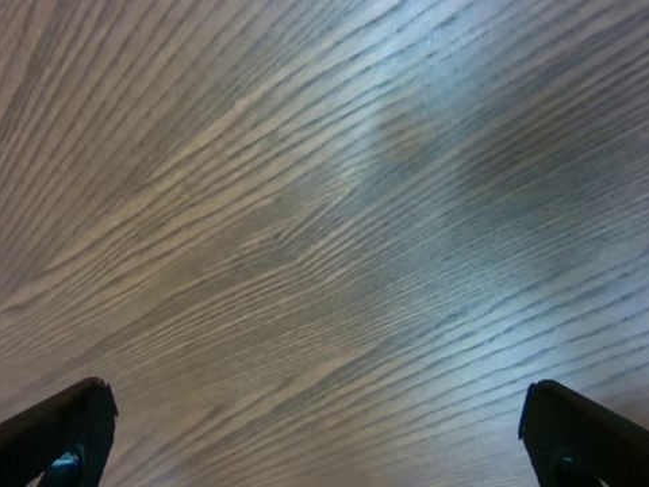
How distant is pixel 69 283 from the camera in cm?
33.7

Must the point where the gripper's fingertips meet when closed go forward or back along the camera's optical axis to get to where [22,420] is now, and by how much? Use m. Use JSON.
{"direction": "back", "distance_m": 0.024}

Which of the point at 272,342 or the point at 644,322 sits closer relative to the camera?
the point at 644,322

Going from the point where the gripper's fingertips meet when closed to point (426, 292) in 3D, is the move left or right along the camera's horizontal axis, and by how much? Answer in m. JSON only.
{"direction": "right", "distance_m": 0.059}

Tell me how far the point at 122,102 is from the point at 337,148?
0.446 ft

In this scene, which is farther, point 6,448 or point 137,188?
point 137,188

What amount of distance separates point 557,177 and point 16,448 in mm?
219

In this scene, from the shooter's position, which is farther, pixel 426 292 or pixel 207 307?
pixel 207 307

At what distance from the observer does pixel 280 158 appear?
0.802 ft

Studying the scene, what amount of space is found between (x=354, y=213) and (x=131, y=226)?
0.515 ft

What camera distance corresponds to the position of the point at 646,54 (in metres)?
0.179

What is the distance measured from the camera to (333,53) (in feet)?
0.703

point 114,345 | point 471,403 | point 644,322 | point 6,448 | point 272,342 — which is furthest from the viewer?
point 114,345

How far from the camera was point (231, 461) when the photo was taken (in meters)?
0.363

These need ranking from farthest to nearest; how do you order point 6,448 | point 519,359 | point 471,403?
point 471,403
point 519,359
point 6,448

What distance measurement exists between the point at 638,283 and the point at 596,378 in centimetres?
6.0

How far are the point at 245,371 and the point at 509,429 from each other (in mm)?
178

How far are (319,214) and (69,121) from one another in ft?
0.574

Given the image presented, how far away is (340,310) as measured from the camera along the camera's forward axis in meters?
0.272

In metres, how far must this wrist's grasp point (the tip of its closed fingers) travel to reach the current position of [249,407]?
0.258

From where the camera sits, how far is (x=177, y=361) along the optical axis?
33.5 centimetres

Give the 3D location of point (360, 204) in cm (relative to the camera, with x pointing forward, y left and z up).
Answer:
(24.1, -2.0, 2.1)

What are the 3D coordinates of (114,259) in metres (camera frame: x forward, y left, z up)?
(0.313, 0.152, -0.011)

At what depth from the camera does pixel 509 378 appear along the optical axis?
0.837 feet

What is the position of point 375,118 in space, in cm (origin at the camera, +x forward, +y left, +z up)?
(22.1, -2.5, 6.3)

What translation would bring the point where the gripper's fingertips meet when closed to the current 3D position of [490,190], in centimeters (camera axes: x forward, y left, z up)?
(12.3, -8.3, 6.1)

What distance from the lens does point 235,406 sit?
0.335 m
